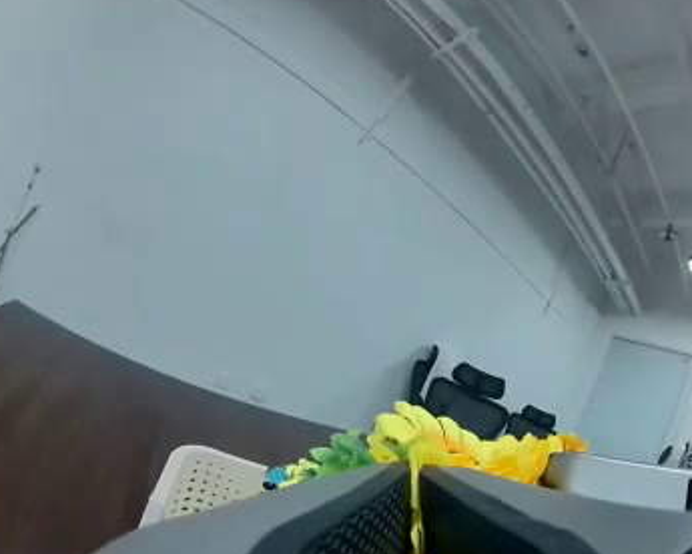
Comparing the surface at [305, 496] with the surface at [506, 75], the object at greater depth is the surface at [506, 75].
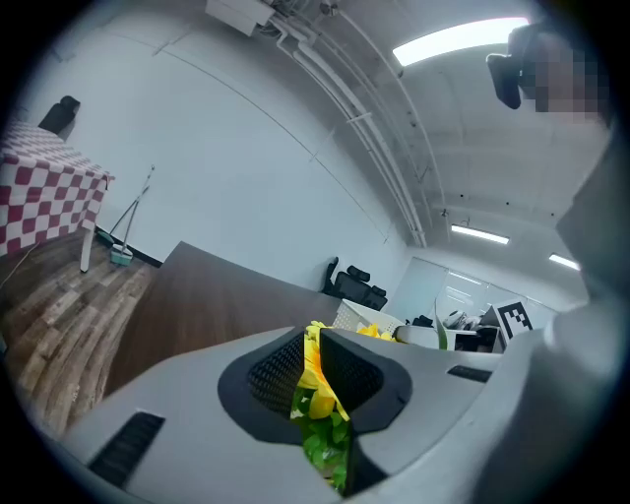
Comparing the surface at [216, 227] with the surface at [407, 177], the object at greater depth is the surface at [407, 177].
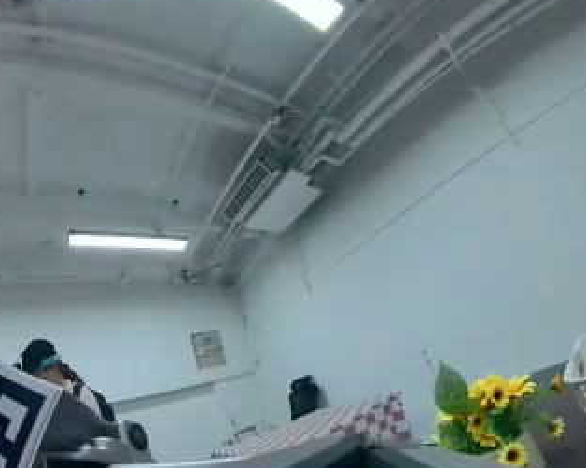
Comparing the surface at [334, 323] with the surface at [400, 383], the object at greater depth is the surface at [334, 323].
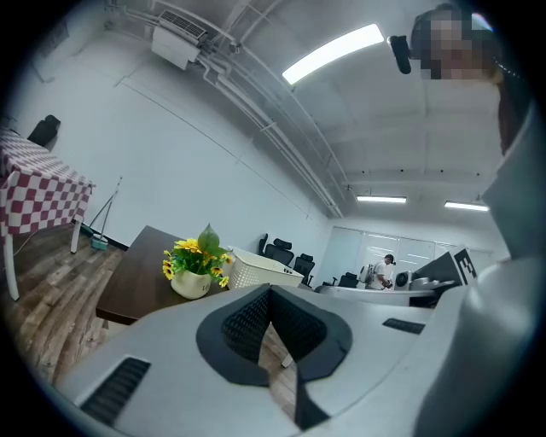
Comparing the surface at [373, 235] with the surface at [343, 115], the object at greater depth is the surface at [373, 235].
